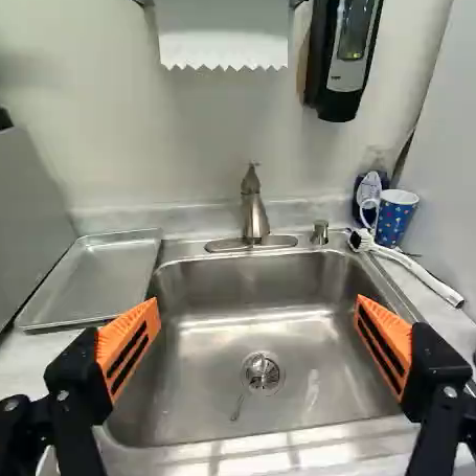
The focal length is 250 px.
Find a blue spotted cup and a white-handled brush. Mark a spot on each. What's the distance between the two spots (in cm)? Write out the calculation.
Blue spotted cup: at (397, 204), depth ≈ 59.7 cm
White-handled brush: at (362, 243), depth ≈ 64.5 cm
Gap in the image plane ≈ 11.2 cm
Depth gap = 64.5 - 59.7 = 4.8 cm
Straight-line distance = sqrt(gap in the image plane^2 + depth gap^2) = sqrt(11.2^2 + 4.8^2) = 12.2 cm
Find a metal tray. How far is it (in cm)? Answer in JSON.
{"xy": [99, 279], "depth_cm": 60.9}
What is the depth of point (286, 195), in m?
0.753
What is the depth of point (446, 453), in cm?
8.2
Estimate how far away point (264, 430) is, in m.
0.523
